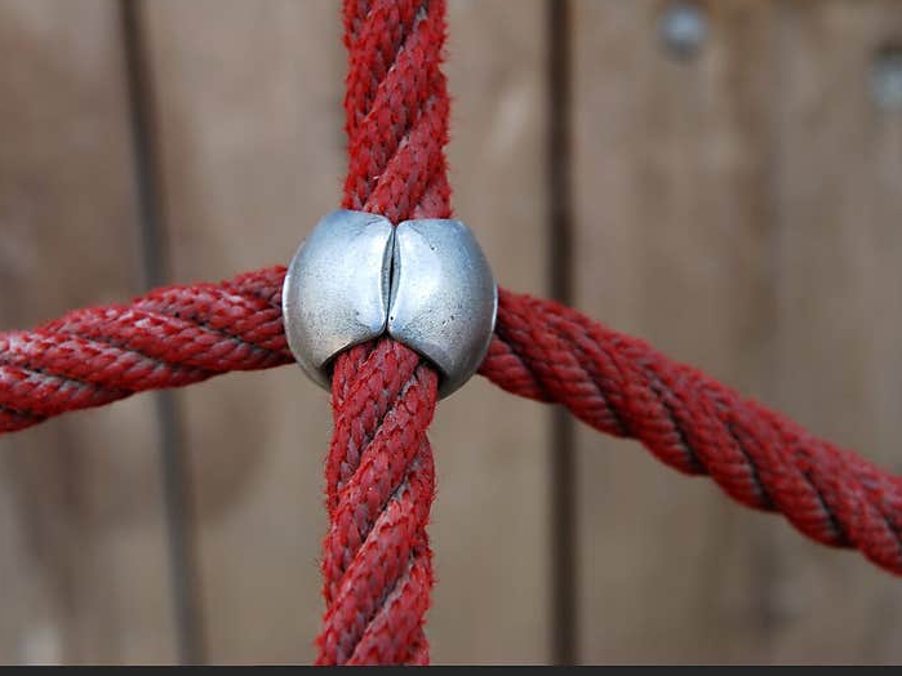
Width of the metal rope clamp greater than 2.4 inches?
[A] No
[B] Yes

[A]

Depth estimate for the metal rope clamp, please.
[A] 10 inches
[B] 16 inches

[A]

